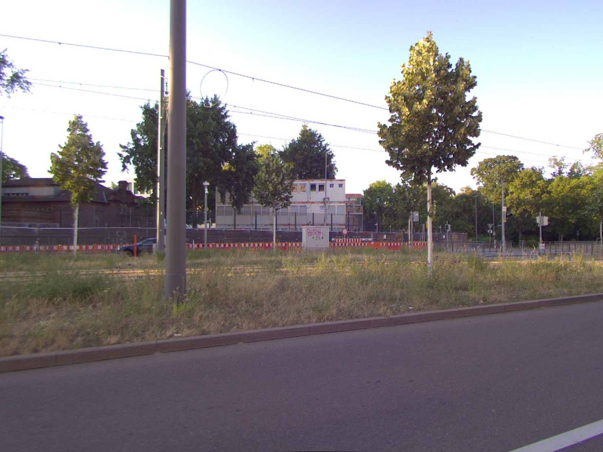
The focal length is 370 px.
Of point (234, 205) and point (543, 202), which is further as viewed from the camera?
point (543, 202)

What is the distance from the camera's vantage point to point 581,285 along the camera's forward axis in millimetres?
8420

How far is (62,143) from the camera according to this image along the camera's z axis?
18637 millimetres

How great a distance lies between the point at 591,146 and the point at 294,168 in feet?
195

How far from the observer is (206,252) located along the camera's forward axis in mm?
21025

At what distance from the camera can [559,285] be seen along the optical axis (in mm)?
8333

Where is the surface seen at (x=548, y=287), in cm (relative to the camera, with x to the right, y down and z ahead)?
(569, 136, 824)

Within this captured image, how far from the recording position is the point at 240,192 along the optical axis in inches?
1651

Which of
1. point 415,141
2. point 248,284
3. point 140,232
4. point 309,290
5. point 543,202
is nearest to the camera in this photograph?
point 248,284

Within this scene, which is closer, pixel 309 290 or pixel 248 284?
pixel 248 284

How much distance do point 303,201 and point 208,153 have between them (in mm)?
14813

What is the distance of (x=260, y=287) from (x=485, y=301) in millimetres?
4213

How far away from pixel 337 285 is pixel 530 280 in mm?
4815

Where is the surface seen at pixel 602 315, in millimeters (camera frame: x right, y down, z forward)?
(5114, 1471, 6051)

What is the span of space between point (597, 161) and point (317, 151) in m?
54.0

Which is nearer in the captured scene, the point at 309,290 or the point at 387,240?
the point at 309,290

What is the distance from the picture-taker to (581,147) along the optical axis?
70468mm

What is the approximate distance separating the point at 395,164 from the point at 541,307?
14.3ft

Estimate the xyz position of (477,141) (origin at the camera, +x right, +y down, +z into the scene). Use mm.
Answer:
(4272, -1961, 8813)

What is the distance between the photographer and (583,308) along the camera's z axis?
659 centimetres

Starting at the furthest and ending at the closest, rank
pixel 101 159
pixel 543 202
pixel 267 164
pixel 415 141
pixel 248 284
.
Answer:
1. pixel 543 202
2. pixel 267 164
3. pixel 101 159
4. pixel 415 141
5. pixel 248 284

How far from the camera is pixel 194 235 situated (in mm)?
35454

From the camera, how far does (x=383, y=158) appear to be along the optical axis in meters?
9.08
